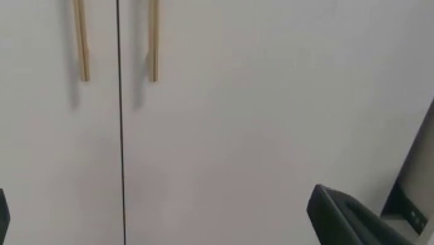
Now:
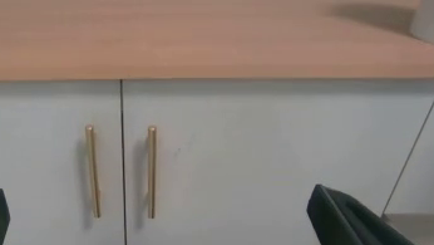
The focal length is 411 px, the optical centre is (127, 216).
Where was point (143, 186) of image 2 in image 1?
[142, 42]
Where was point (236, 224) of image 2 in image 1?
[255, 100]
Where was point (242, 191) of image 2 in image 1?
[264, 49]
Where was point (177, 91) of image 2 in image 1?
out of view
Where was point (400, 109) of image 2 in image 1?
out of view
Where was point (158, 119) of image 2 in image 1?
out of view
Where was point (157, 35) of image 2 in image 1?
out of view
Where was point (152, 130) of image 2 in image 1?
out of view
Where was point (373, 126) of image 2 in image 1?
out of view
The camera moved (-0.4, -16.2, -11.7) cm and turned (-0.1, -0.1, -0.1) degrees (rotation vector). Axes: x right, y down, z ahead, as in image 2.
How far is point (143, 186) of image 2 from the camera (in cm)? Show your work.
Match in image 1: (142, 42)
Lens distortion: small
Without the rotation = (142, 42) rotated by (0.1, 0.1, 0.1) degrees = (143, 41)
Parallax in y = 41 - 186 = -145 px
Pixels from centre = 41 - 216 = -175 px
Depth = (focal length * move down - pixels from centre * move ahead) / parallax = (411 * (-16.2) - (-175) * (-11.7)) / (-145) = (-6658.2 - 2047.5) / (-145) = -8705.7 / (-145) = 60.0 cm
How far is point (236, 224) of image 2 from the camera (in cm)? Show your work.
Match in image 1: (255, 100)
Lens distortion: small
Without the rotation = (255, 100) rotated by (0.1, 0.1, 0.1) degrees = (256, 99)
Parallax in y = 99 - 224 = -125 px
Pixels from centre = 99 - 216 = -117 px
Depth = (focal length * move down - pixels from centre * move ahead) / parallax = (411 * (-16.2) - (-117) * (-11.7)) / (-125) = (-6658.2 - 1368.9) / (-125) = -8027.1 / (-125) = 64.2 cm
